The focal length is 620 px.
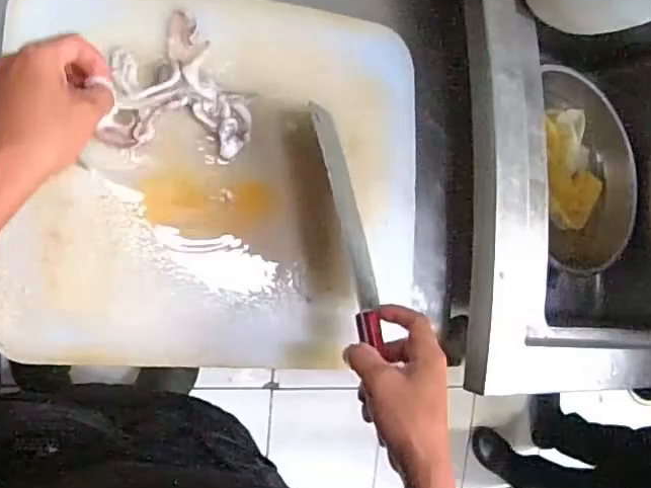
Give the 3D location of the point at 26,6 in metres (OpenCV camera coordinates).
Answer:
(-0.239, -0.216, 0.466)

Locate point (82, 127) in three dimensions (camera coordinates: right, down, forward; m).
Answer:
(-0.143, -0.074, 0.353)

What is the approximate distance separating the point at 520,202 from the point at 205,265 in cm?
32.3

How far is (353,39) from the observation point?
60.1 cm

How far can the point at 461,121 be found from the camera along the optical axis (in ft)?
2.283

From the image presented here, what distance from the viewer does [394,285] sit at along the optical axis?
61.0 cm

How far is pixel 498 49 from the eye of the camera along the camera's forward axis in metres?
0.606

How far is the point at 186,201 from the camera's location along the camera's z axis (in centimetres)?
52.6

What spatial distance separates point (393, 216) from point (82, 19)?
34.2cm

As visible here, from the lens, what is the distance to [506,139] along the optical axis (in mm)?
602

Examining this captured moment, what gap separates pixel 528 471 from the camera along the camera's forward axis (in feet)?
5.206

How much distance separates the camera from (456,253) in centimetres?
67.2

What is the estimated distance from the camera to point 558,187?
38.23 inches

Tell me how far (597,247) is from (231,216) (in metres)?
0.760

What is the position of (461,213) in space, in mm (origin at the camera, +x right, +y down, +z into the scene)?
(155, -37, 688)
